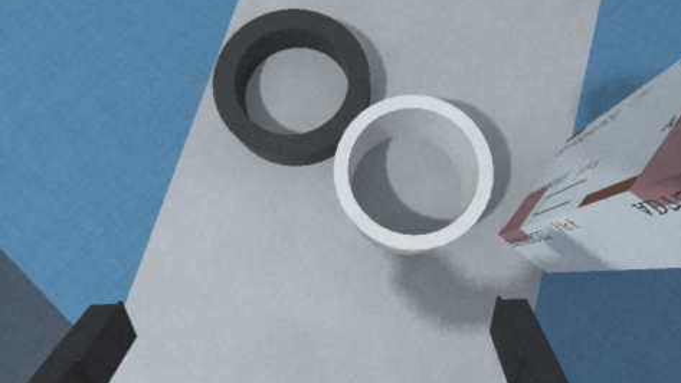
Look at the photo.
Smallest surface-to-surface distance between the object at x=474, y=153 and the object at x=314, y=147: 0.5 centimeters
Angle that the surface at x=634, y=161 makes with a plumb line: 0°
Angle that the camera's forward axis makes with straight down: 13°
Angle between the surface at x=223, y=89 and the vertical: 90°
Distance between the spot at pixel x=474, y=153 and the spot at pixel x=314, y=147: 10.0 centimeters
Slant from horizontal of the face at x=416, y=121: 90°
